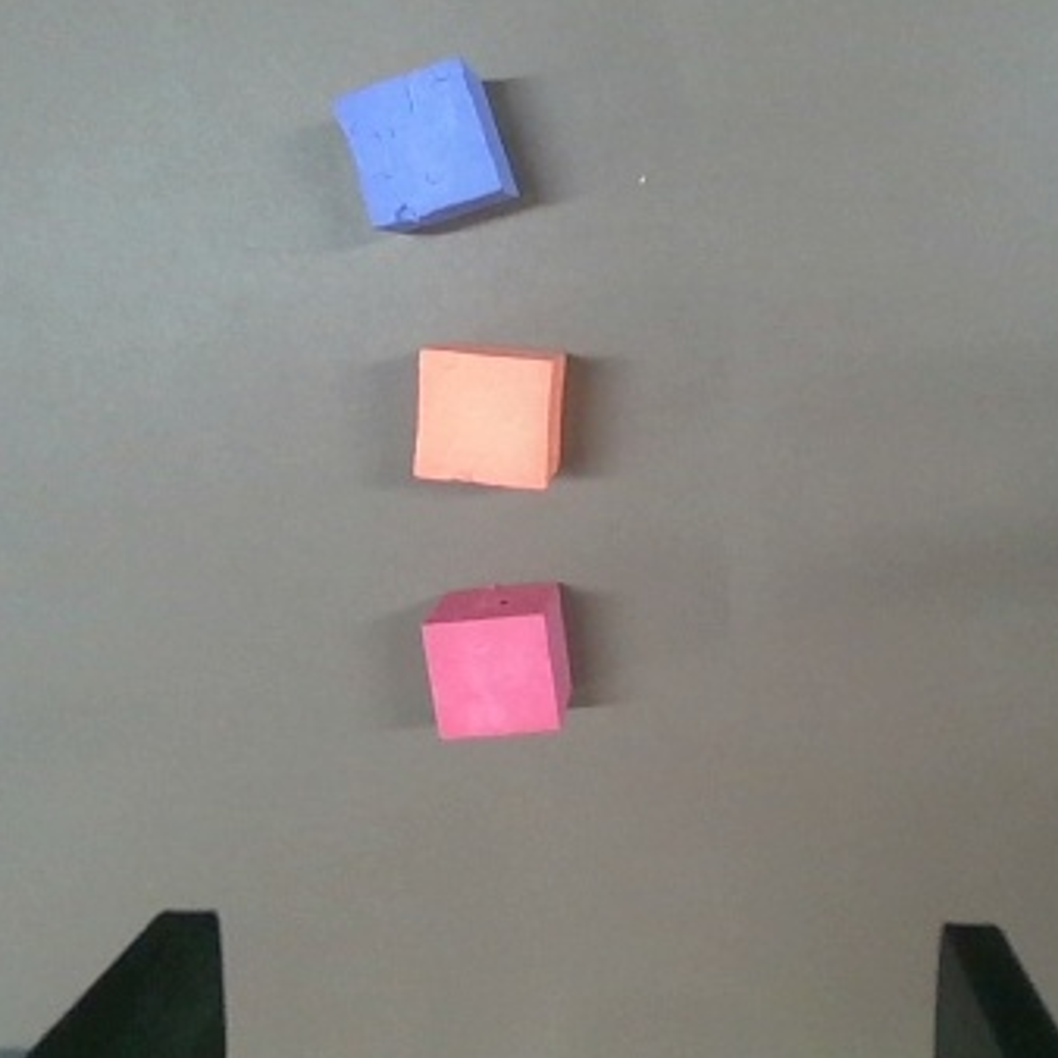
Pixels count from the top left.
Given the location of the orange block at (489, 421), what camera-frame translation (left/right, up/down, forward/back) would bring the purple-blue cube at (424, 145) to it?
3 centimetres to the right, 12 centimetres down, 3 centimetres forward.
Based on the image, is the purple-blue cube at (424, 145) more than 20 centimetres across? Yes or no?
No.
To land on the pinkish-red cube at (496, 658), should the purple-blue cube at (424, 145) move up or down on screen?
Down.
